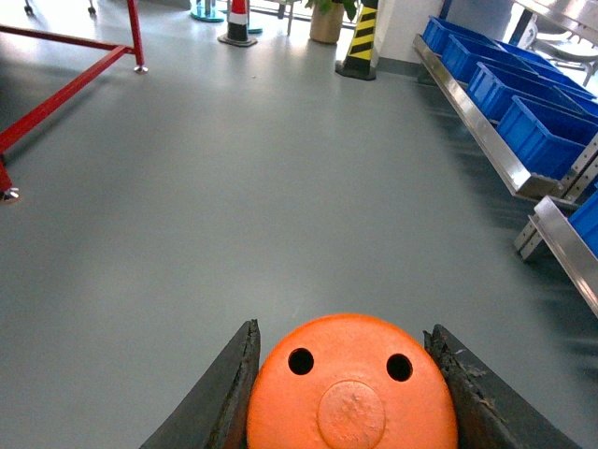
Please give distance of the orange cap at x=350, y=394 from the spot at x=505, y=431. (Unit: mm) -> 27 millimetres
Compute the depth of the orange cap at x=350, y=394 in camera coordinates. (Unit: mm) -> 73 millimetres
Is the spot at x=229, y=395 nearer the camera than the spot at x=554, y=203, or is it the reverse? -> the spot at x=229, y=395
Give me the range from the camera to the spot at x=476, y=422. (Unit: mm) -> 69 millimetres
